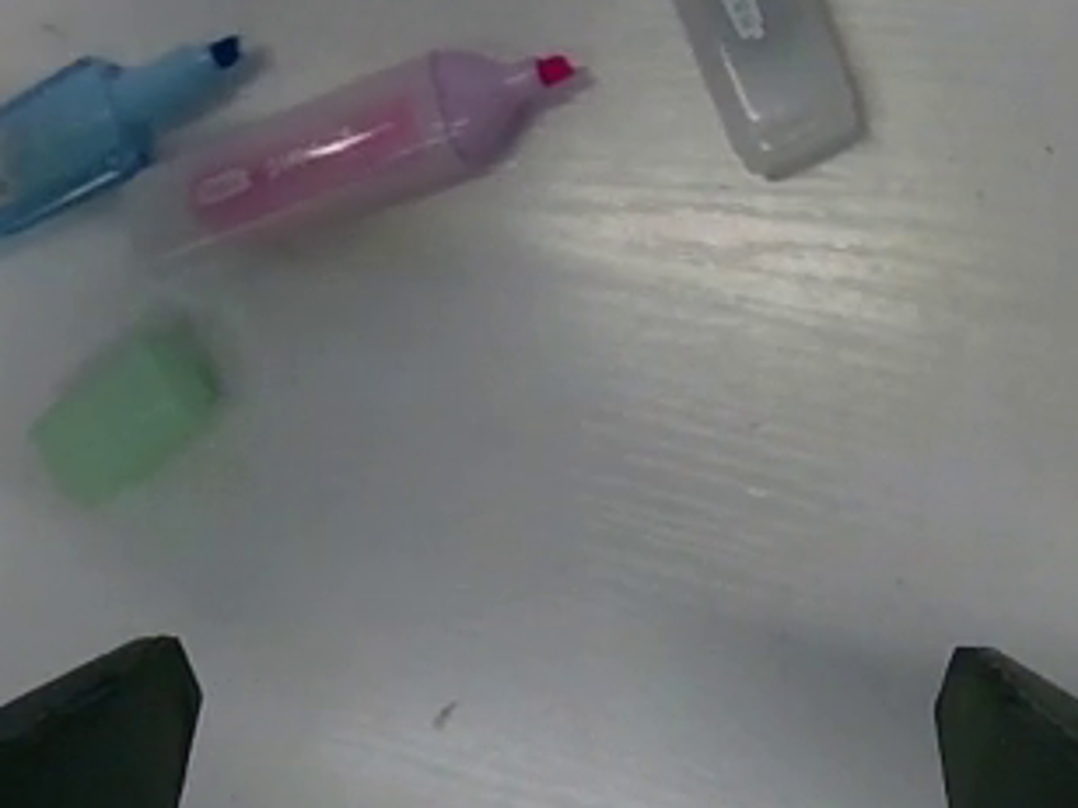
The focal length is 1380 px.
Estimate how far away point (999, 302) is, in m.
0.25
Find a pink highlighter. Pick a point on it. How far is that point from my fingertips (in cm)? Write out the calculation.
Where the fingertips would meet: at (557, 681), depth: about 14.9 cm
Pink highlighter: at (435, 120), depth: about 26.7 cm
Ahead = object depth - fingertip depth = 26.7 - 14.9 = 11.8 cm
Right of the fingertips: about -2.8 cm
Down from the fingertips: about -9.4 cm
Total distance = sqrt(ahead^2 + right^2 + down^2) = sqrt(11.8^2 + (-2.8)^2 + (-9.4)^2) = 15.3 cm
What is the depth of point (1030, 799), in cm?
11.9
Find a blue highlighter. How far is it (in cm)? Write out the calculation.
Pixel: (71, 138)
Edges: (14, 98), (77, 203)
Size in the image = sqrt((77 - 14)^2 + (203 - 98)^2) = 122 px
Real size: about 2.7 cm
Distance from the camera = focal length * real size / size in the image = 1380 * 2.7 / 122 = 30.5 cm
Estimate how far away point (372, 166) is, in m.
0.27
